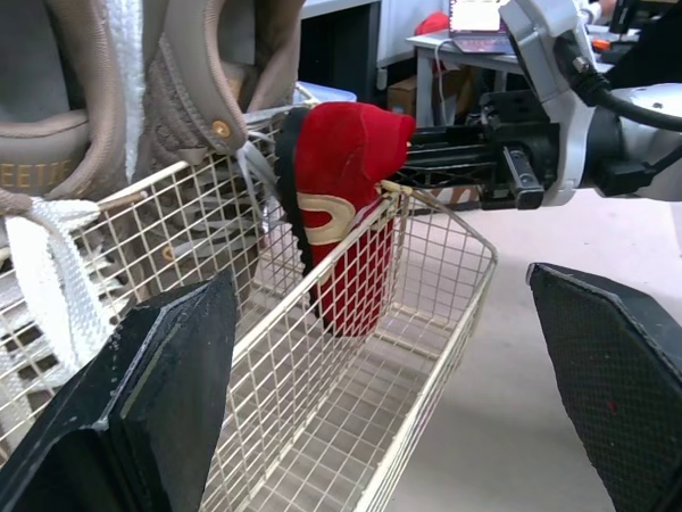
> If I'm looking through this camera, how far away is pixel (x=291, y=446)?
0.284 m
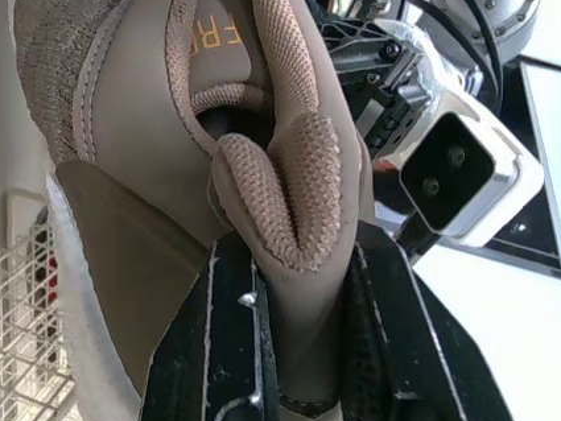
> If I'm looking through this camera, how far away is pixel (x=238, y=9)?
0.114 m
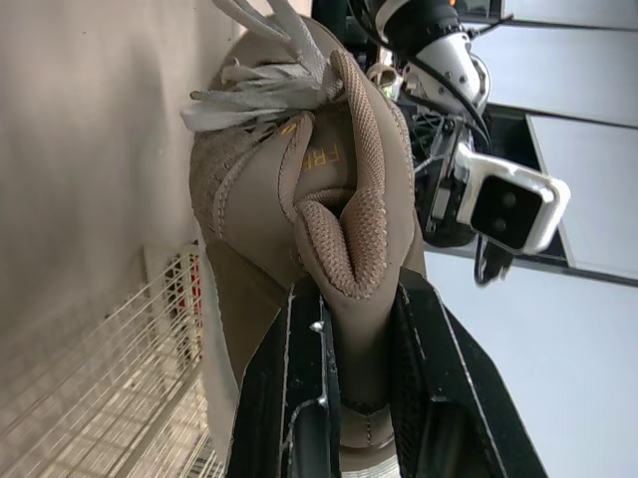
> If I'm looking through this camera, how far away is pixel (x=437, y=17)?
0.315 m
